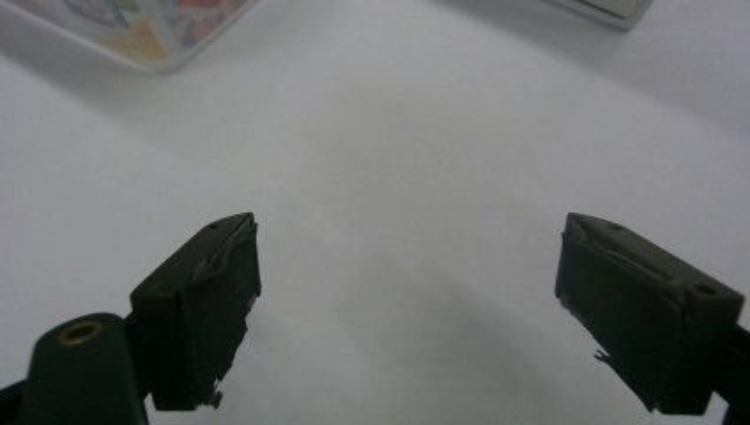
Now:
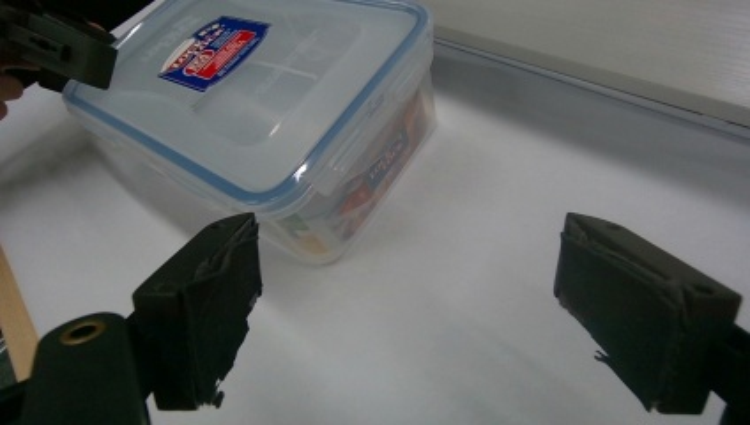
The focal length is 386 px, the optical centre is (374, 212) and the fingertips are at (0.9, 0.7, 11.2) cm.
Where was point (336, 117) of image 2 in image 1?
out of view
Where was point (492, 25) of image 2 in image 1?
out of view
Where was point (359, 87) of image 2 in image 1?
out of view
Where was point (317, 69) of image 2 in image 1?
out of view
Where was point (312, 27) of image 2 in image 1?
out of view
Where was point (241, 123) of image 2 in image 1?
out of view
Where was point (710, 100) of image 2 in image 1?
out of view
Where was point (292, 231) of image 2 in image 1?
[118, 10]
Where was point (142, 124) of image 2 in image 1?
out of view
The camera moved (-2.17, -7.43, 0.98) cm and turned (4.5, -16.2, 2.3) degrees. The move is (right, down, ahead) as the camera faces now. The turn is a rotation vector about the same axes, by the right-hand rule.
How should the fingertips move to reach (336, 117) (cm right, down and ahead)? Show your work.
Same point in image 1: out of view, so can't triangulate
Depth ≈ 15.2 cm
Right of the camera = (x - centre x) * depth / focal length = (336 - 374) * 15.2 / 386 = -1.5 cm
Down from the camera = (y - centre y) * depth / focal length = (117 - 212) * 15.2 / 386 = -3.7 cm
Offset = (right, down, depth) - fingertips = (-1.5, -3.7, 15.2) - (0.9, 0.7, 11.2) = (-2.4, -4.4, 4.0) cm
Between the fingers? no
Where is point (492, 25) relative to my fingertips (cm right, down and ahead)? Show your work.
Same point in image 1: out of view, so can't triangulate
Depth ≈ 24.2 cm
Right of the camera = (x - centre x) * depth / focal length = (492 - 374) * 24.2 / 386 = 7.4 cm
Down from the camera = (y - centre y) * depth / focal length = (25 - 212) * 24.2 / 386 = -11.7 cm
Offset = (right, down, depth) - fingertips = (7.4, -11.7, 24.2) - (0.9, 0.7, 11.2) = (6.5, -12.4, 13.0) cm
Between the fingers? no
